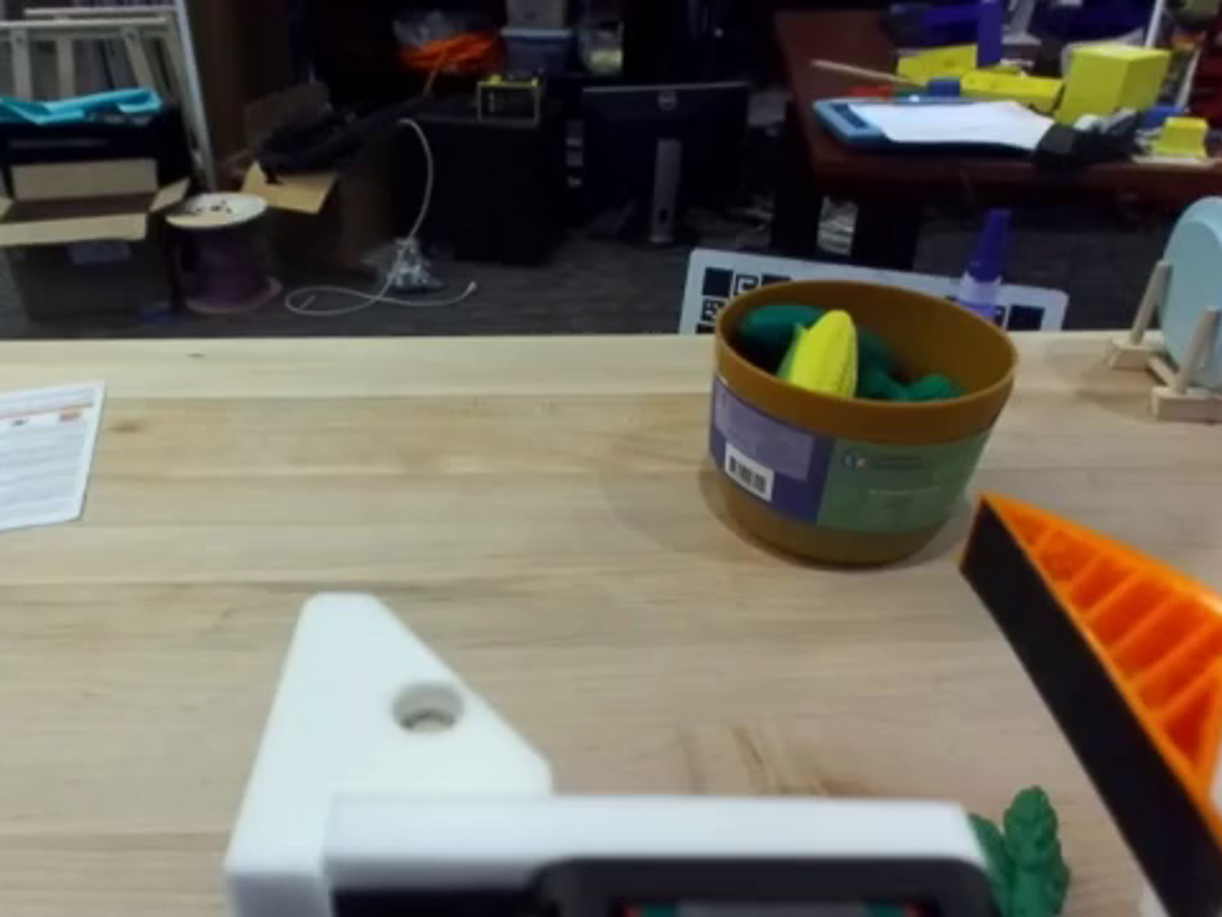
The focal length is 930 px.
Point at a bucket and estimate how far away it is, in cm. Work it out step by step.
Location: (849, 469)
Edge pixels: (711, 415), (988, 431)
Size in pixels = √((988 − 711)² + (431 − 415)²) = 277 px
True size ≈ 12.3 cm
Depth = focal length × true size / size in pixels = 930 × 12.3 / 277 = 41.3 cm
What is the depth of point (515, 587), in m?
0.445
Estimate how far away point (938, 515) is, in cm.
44.2
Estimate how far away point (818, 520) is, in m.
0.439
